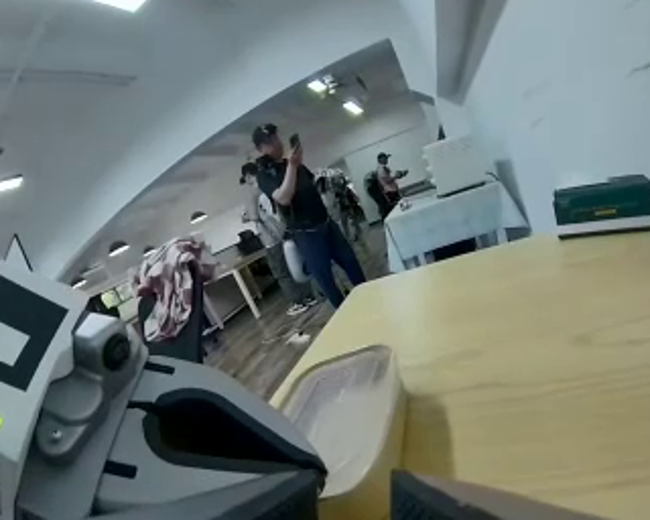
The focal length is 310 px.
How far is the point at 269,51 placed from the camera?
2.87 metres

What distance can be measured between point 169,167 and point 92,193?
5.241 ft

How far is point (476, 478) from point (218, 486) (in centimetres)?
15.5

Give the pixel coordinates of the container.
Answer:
(352, 409)

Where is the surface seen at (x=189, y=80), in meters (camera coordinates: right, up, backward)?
(-1.497, 2.032, -3.204)

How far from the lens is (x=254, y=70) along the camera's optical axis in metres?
2.97

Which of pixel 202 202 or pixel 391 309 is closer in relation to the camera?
pixel 391 309

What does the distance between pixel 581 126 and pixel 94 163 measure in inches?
204.16

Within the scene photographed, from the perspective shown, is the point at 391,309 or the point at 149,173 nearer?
the point at 391,309

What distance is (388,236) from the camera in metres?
1.61

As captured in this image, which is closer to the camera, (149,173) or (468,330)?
(468,330)

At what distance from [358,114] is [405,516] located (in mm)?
5347

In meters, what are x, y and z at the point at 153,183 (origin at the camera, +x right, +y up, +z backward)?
(-2.206, 1.039, -3.812)

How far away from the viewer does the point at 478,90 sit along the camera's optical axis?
5.116ft

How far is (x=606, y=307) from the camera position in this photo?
0.23 meters

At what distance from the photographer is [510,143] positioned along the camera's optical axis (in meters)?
1.27

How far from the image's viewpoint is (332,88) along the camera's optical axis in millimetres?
4724

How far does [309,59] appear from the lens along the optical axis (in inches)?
109.91
